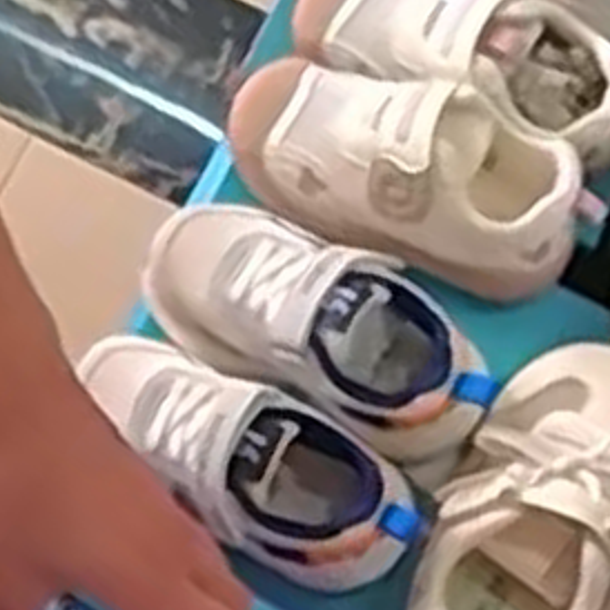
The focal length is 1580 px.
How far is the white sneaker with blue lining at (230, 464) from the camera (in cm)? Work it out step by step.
Edges: (80, 361), (403, 556)
Real span across the view ≈ 16.6 cm
Span in pixels = sqrt((403 - 80)^2 + (556 - 361)^2) = 377 px
Distance = focal length * real span / span in pixels = 1580 * 16.6 / 377 = 69.6 cm
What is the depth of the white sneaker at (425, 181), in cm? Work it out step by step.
Edges: (232, 100), (575, 233)
Real span across the view ≈ 17.0 cm
Span in pixels = sqrt((575 - 232)^2 + (233 - 100)^2) = 368 px
Distance = focal length * real span / span in pixels = 1580 * 17.0 / 368 = 73.0 cm
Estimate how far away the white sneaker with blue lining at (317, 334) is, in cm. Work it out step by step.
Edges: (155, 235), (486, 409)
Real span across the view ≈ 16.8 cm
Span in pixels = sqrt((486 - 155)^2 + (409 - 235)^2) = 374 px
Distance = focal length * real span / span in pixels = 1580 * 16.8 / 374 = 71.0 cm
